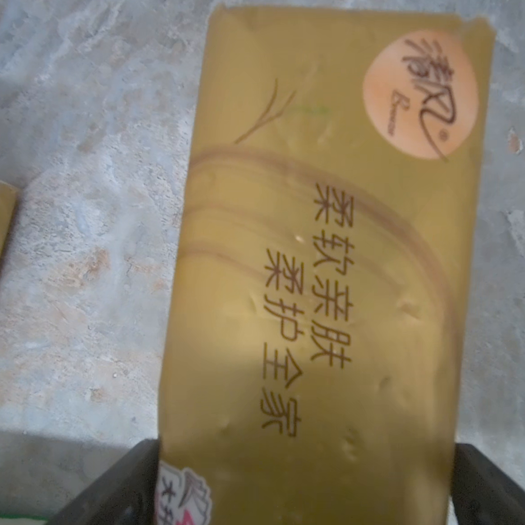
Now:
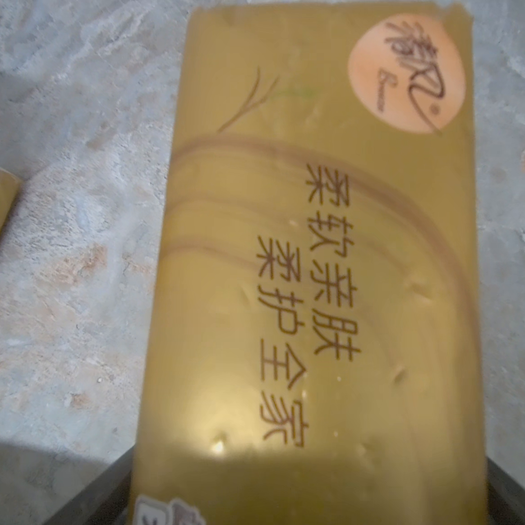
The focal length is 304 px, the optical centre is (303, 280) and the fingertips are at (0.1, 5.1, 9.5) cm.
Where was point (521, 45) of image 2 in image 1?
[509, 15]
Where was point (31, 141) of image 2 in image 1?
[23, 147]
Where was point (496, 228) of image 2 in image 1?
[482, 211]
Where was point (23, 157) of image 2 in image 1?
[17, 164]
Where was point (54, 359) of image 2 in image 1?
[71, 358]
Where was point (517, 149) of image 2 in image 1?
[504, 128]
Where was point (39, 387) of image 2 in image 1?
[60, 385]
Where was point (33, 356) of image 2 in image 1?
[51, 357]
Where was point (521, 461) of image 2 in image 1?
[503, 426]
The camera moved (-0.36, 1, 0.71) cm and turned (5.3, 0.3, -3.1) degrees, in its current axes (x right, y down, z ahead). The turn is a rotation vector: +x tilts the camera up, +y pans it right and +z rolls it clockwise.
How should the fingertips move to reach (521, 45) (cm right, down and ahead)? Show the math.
Same point in image 1: (509, 15)
Lens distortion: small
Corrected for the turn = (509, 15) rotated by (-5.3, -0.3, 3.1) degrees = (505, 72)
Disparity in y = 72 − 45 = 27 px
Pixels from centre = 72 − 280 = -208 px
Depth = (focal length × move down − pixels from centre × move ahead) / disparity = (304 × 1 − (-208) × 0.71) / 27 = (304 − (-147.68)) / 27 = 451.68 / 27 = 16.7 cm
Right of the camera ≈ 12.0 cm
Down from the camera ≈ -12.1 cm
From the fingertips = (right, down, depth) − fingertips = (12.0, -12.1, 16.7) − (0.1, 5.1, 9.5) = (11.9, -17.2, 7.2) cm
Between the fingers? no
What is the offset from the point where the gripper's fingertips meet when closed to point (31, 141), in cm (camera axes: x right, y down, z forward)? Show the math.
Same point in image 1: (23, 147)
Lens distortion: small
Corrected for the turn = (23, 147) rotated by (-5.3, -0.3, 3.1) degrees = (37, 164)
Disparity in y = 164 − 141 = 23 px
Pixels from centre = 164 − 280 = -116 px
Depth = (focal length × move down − pixels from centre × move ahead) / disparity = (304 × 1 − (-116) × 0.71) / 23 = (304 − (-82.36)) / 23 = 386.36 / 23 = 16.8 cm
Right of the camera ≈ -15.0 cm
Down from the camera ≈ -7.2 cm
From the fingertips = (right, down, depth) − fingertips = (-15.0, -7.2, 16.8) − (0.1, 5.1, 9.5) = (-15.1, -12.3, 7.3) cm
Between the fingers? no
